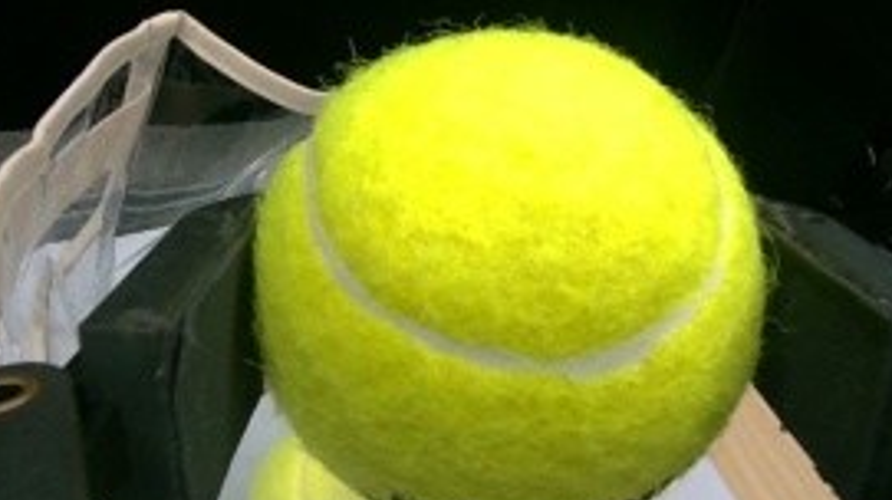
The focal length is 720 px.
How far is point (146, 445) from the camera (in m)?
0.064
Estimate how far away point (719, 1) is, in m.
1.345
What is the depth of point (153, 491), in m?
0.066
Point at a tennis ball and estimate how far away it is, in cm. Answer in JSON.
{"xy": [511, 268], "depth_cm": 5.6}
